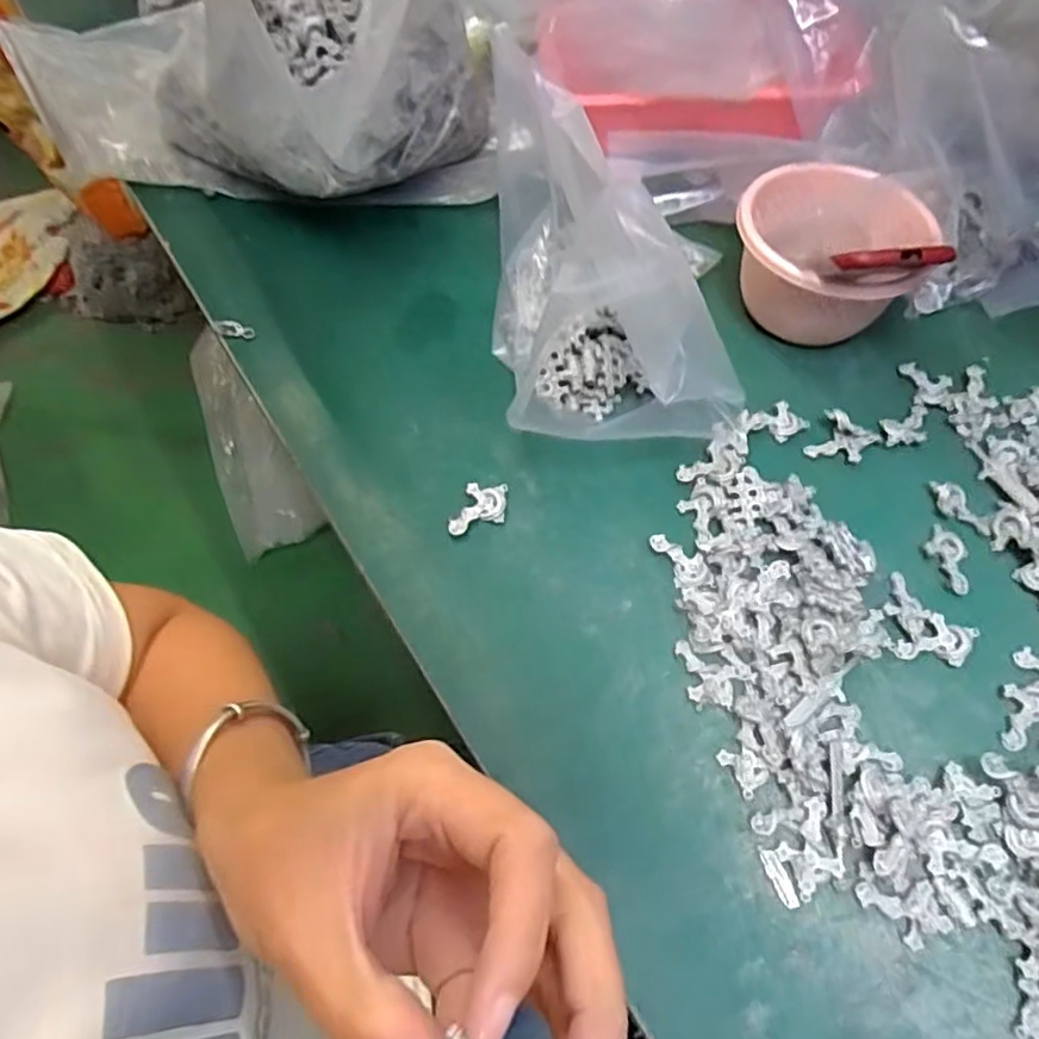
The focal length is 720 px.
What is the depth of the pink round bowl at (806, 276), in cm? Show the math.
Opposite edges: (740, 239), (945, 239)
Physical size: about 16.3 cm
Size in pixels = 945 - 740 = 205 px
Depth = focal length * physical size / size in pixels = 720 * 16.3 / 205 = 57.2 cm
